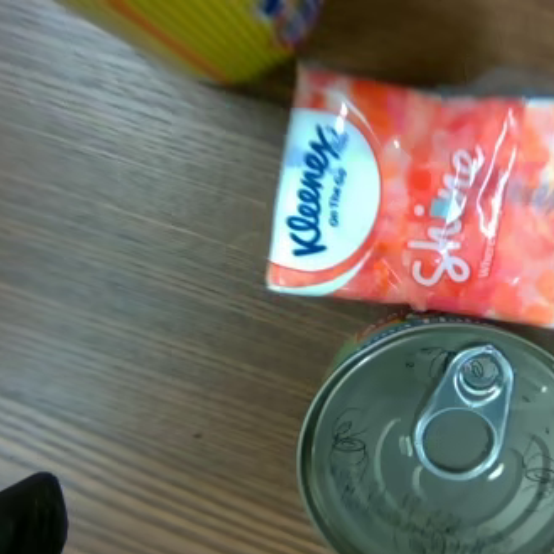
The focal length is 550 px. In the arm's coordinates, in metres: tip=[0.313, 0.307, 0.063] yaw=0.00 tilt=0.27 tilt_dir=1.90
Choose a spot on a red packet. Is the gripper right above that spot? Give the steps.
Red packet: pixel (431, 211)
Going straight down, the gripper lands at: (341, 422)
Error right in the picture ≈ 0.019 m
Error up in the picture ≈ 0.050 m
Picture right, in the arm's axes = (cos(yaw), sin(yaw)) = (cos(0.00), sin(0.00)) = (1.000, 0.000)
Picture up, in the arm's axes = (-sin(yaw), cos(yaw)) = (0.000, 1.000)
Move = error right · picture right + error up · picture up = 0.019 · (1.000, 0.000) + 0.050 · (0.000, 1.000) = (0.019, 0.050) m
Goal = tip + move = (0.313, 0.307) + (0.019, 0.050) = (0.332, 0.357) m
Distance to move = √(0.019² + 0.050²) = 0.053 m
Lined up (within 0.02 m)? 0.053 ≥ 0.02, so no
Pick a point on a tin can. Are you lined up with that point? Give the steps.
Tin can: pixel (455, 452)
Going straight down, the gripper lands at: (341, 422)
Error right in the picture ≈ 0.026 m
Error up in the picture ≈ -0.006 m
Picture right, in the arm's axes = (cos(yaw), sin(yaw)) = (cos(0.00), sin(0.00)) = (1.000, 0.000)
Picture up, in the arm's axes = (-sin(yaw), cos(yaw)) = (0.000, 1.000)
Move = error right · picture right + error up · picture up = 0.026 · (1.000, 0.000) + (-0.006) · (0.000, 1.000) = (0.026, -0.006) m
Goal = tip + move = (0.313, 0.307) + (0.026, -0.006) = (0.339, 0.301) m
Distance to move = √(0.026² + (-0.006)²) = 0.027 m
Lined up (within 0.02 m)? 0.027 ≥ 0.02, so no
